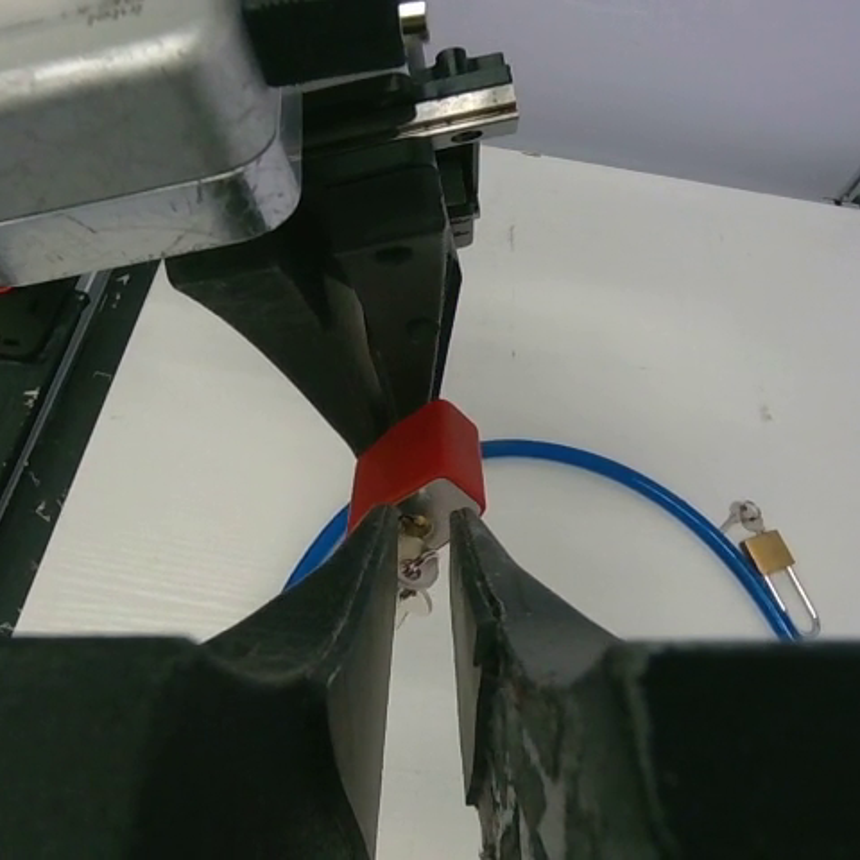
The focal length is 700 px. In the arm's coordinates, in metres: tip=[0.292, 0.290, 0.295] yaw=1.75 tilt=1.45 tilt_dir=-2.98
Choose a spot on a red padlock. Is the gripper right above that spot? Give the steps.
Red padlock: pixel (421, 470)
Where the gripper would land: (411, 564)
Error right in the picture ≈ 0.000 m
Error up in the picture ≈ 0.016 m
Picture right, in the arm's axes = (cos(yaw), sin(yaw)) = (cos(1.75), sin(1.75)) = (-0.178, 0.984)
Picture up, in the arm's axes = (-sin(yaw), cos(yaw)) = (-0.984, -0.178)
Move = error right * picture right + error up * picture up = 0.000 * (-0.178, 0.984) + 0.016 * (-0.984, -0.178) = (-0.016, -0.003) m
New position = tip + move = (0.292, 0.290) + (-0.016, -0.003) = (0.276, 0.287) m
Length of the move = sqrt((-0.016)^2 + (-0.003)^2) = 0.016 m
Lined up (within 0.02 m)? 0.016 < 0.02, so yes
